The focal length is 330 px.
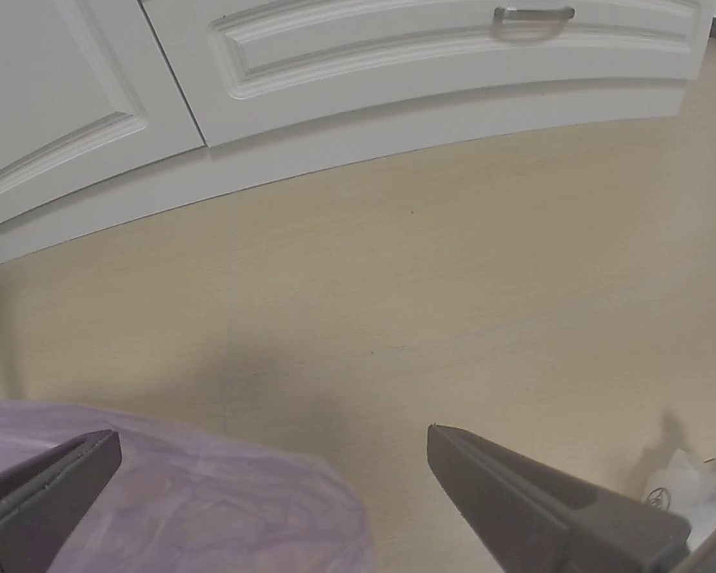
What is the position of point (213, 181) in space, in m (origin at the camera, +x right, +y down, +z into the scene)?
(-0.184, -0.138, 0.393)

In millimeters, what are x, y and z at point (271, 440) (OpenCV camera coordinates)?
(-63, 122, 244)

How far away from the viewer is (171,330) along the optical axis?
30.4 centimetres

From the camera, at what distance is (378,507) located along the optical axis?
217mm

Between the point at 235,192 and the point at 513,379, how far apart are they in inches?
15.05

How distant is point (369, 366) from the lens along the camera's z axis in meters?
0.277

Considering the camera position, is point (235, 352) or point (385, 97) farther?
point (385, 97)

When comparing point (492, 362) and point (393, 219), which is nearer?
point (492, 362)

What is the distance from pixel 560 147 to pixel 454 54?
0.205 metres

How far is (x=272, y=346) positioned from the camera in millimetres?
291

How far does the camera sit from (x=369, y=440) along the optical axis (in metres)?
0.244

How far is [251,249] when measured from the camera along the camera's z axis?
1.178 ft

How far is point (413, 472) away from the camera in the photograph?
0.755 feet

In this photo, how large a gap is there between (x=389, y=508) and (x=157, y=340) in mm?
262

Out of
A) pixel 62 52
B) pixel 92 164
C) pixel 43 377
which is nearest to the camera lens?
pixel 62 52

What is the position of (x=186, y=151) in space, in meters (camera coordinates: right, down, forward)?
(-0.200, -0.163, 0.344)

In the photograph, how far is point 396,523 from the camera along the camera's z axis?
210mm

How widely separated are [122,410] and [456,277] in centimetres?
34.2

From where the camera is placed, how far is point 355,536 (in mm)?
206

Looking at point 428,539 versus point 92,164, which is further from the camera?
point 92,164

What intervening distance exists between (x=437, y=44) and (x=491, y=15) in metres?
0.071

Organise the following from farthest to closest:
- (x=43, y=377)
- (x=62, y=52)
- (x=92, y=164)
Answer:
(x=92, y=164), (x=43, y=377), (x=62, y=52)

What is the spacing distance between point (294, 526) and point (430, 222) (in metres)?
0.307
